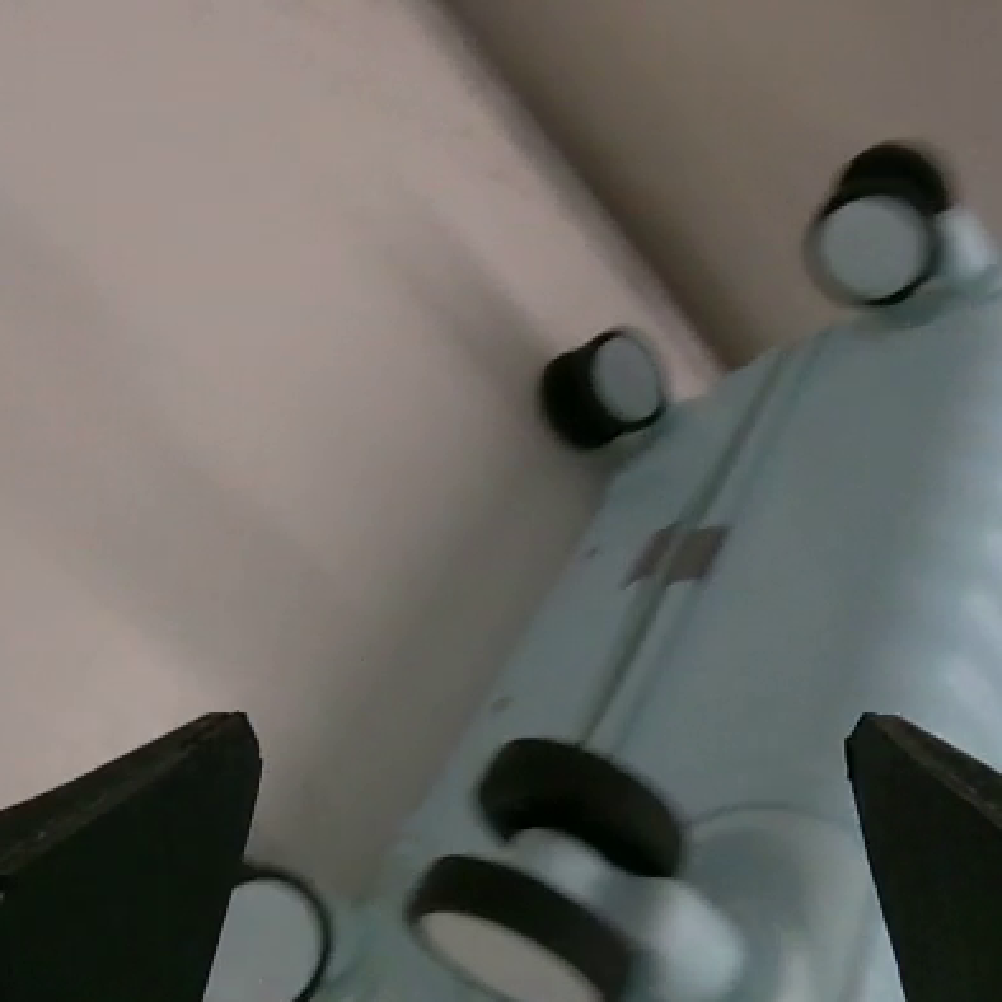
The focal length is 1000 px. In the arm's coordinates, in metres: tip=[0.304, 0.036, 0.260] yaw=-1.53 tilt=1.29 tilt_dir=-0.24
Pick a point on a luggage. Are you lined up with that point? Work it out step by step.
Luggage: pixel (616, 952)
Spot straight below the gripper: (48, 836)
Error right in the image ≈ 0.062 m
Error up in the image ≈ -0.035 m
Image right, in the arm's axes = (cos(yaw), sin(yaw)) = (cos(-1.53), sin(-1.53)) = (0.041, -0.999)
Image up, in the arm's axes = (-sin(yaw), cos(yaw)) = (0.999, 0.041)
Move = error right × image right + error up × image up = 0.062 × (0.041, -0.999) + (-0.035) × (0.999, 0.041) = (-0.032, -0.063) m
Target = tip + move = (0.304, 0.036) + (-0.032, -0.063) = (0.272, -0.027) m
Distance to move = √((-0.032)² + (-0.063)²) = 0.071 m
Lined up (within 0.02 m)? 0.071 ≥ 0.02, so no
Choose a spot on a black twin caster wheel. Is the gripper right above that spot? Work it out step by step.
Black twin caster wheel: pixel (876, 242)
Spot straight below the gripper: (48, 836)
Error right in the image ≈ 0.206 m
Error up in the image ≈ 0.221 m
Image right, in the arm's axes = (cos(yaw), sin(yaw)) = (cos(-1.53), sin(-1.53)) = (0.041, -0.999)
Image up, in the arm's axes = (-sin(yaw), cos(yaw)) = (0.999, 0.041)
Move = error right × image right + error up × image up = 0.206 × (0.041, -0.999) + 0.221 × (0.999, 0.041) = (0.229, -0.197) m
Target = tip + move = (0.304, 0.036) + (0.229, -0.197) = (0.533, -0.161) m
Distance to move = √(0.229² + (-0.197)²) = 0.302 m
Lined up (within 0.02 m)? 0.302 ≥ 0.02, so no
